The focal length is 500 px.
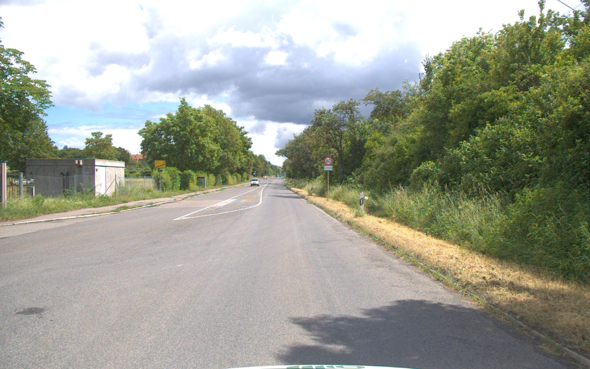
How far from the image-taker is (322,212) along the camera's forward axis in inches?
924

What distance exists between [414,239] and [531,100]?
7462 millimetres

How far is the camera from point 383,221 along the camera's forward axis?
57.2 ft

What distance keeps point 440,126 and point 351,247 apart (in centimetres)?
1268

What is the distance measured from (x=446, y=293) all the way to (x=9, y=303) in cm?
572

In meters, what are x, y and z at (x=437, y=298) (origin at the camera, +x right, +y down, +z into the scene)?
(1.84, 1.49, 6.67)

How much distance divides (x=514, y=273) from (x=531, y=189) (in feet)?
10.9

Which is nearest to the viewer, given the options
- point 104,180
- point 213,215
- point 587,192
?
point 587,192

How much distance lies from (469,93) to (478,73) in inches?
66.9

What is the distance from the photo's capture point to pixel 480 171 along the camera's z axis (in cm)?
1556

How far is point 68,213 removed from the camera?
2253cm

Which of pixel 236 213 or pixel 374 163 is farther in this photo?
pixel 374 163

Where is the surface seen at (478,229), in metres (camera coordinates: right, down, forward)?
(4.38, 1.13, 12.12)

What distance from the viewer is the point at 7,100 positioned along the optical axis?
1881 cm

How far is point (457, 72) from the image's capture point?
22656mm

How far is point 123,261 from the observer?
9219mm

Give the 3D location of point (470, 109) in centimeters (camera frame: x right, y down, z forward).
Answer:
(681, -273, 1982)

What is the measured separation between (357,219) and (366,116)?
28479 millimetres

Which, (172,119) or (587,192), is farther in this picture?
(172,119)

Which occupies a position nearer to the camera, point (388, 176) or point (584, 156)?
point (584, 156)

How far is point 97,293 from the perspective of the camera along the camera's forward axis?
6.72m

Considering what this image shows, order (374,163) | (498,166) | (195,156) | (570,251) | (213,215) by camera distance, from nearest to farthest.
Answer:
1. (570,251)
2. (498,166)
3. (213,215)
4. (374,163)
5. (195,156)

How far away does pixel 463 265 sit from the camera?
333 inches
